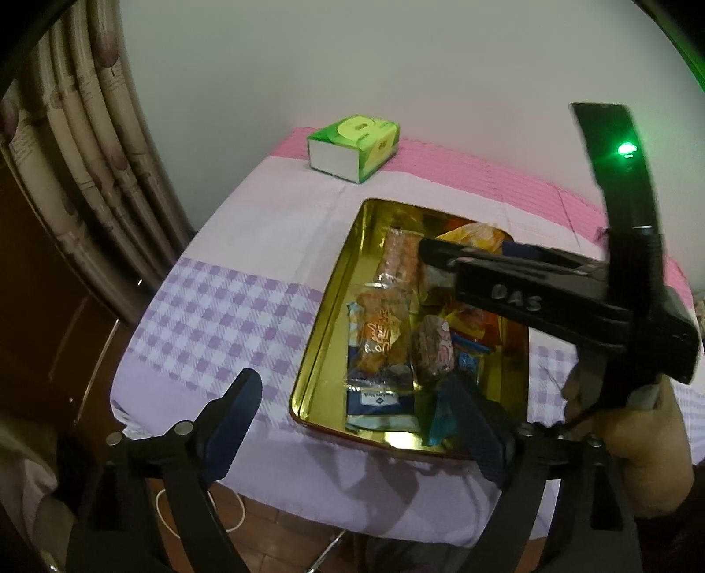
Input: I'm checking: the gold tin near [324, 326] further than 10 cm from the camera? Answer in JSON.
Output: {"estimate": true}
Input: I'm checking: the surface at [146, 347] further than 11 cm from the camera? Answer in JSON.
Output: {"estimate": true}
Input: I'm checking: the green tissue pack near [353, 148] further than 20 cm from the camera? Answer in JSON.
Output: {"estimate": true}
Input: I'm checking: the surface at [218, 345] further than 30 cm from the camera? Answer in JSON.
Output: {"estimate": false}
